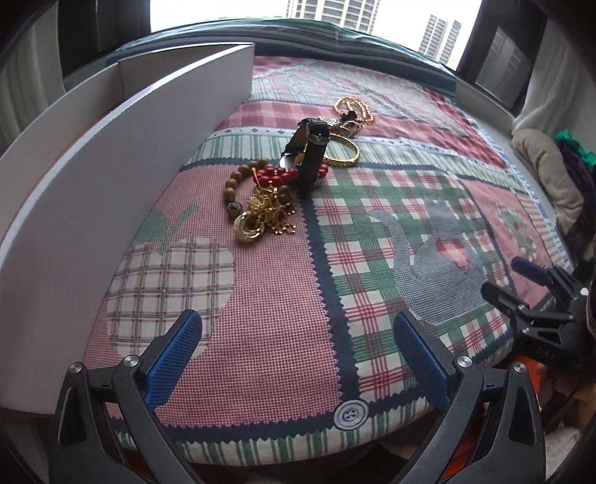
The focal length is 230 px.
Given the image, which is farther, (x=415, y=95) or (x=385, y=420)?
(x=415, y=95)

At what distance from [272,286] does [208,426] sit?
4.25 inches

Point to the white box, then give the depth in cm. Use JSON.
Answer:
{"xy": [149, 149], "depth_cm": 15.0}

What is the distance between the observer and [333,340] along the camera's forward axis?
141mm

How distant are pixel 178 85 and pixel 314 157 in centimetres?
14.3

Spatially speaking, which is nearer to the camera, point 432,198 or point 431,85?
point 432,198

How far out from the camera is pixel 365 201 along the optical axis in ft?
0.72

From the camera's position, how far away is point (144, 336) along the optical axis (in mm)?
123

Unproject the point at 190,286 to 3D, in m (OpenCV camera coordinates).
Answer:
(-0.075, 0.029, 0.149)

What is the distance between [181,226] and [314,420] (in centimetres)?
17.6

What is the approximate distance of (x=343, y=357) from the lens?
0.14 metres

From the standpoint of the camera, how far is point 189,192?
0.19 metres

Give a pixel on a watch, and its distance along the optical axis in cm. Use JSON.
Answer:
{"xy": [309, 149], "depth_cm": 17.6}

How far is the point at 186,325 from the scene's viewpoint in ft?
0.30

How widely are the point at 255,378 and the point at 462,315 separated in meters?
0.18

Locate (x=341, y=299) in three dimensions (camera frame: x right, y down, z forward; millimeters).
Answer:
(32, 38, 159)

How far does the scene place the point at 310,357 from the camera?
0.437ft

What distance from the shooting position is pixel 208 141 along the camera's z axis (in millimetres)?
242

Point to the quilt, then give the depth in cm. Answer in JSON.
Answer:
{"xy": [373, 231], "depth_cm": 20.0}

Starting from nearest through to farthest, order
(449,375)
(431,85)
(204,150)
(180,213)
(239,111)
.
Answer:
(449,375)
(180,213)
(204,150)
(239,111)
(431,85)
